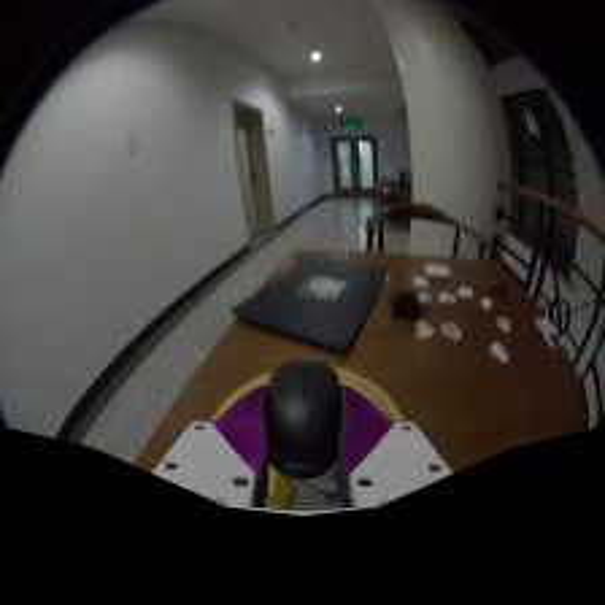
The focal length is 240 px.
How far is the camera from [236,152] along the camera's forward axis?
232.1 centimetres

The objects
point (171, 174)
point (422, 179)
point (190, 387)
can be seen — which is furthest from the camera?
point (171, 174)

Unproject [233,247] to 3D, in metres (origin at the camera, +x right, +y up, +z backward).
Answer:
(-0.819, 0.645, -2.667)

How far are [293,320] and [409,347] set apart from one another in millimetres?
194

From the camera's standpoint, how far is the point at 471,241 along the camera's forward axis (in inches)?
49.06

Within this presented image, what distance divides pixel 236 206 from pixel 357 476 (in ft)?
9.511

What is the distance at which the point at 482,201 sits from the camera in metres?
1.057

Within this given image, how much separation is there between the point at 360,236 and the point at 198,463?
353.4cm

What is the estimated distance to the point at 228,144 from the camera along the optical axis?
7.021 feet

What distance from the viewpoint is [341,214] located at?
4.678 metres

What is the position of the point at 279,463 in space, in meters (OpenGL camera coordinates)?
(-0.013, -0.091, -0.110)

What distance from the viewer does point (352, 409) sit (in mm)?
115

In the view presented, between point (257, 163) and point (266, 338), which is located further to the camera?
point (257, 163)

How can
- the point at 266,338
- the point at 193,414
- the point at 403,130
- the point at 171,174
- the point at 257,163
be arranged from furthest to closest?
the point at 403,130 > the point at 257,163 > the point at 171,174 > the point at 266,338 > the point at 193,414

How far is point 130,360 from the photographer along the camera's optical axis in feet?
4.553

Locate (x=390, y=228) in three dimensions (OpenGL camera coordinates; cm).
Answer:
(157.7, 132.7, -393.1)

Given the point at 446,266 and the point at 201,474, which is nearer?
the point at 201,474

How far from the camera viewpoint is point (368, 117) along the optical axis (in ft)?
15.489

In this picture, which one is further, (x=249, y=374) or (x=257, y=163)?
(x=257, y=163)

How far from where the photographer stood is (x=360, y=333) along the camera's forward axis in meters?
0.375

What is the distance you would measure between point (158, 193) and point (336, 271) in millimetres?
1681

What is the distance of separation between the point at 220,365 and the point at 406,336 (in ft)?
0.977

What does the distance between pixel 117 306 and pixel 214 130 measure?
193.7cm
